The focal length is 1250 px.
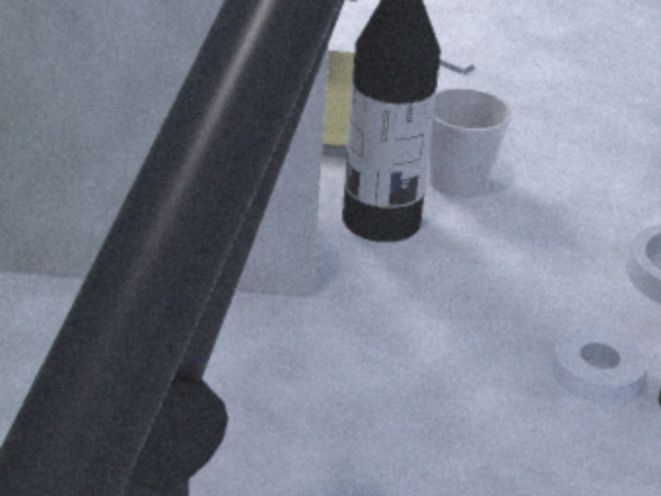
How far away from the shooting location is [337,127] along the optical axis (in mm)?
1342

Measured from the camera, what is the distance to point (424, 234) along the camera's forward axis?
1.199 meters

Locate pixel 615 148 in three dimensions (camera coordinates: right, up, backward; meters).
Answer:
(0.300, 0.106, -1.347)

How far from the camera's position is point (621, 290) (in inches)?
45.23

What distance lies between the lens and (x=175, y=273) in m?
0.528

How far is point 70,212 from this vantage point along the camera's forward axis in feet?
3.507

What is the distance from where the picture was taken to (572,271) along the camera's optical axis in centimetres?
116.7

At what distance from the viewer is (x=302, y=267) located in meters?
1.092

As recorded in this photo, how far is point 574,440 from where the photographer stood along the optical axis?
0.993 meters

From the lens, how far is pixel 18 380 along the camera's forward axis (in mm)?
1001

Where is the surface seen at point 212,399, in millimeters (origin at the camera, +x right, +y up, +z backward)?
(-68, -87, -726)
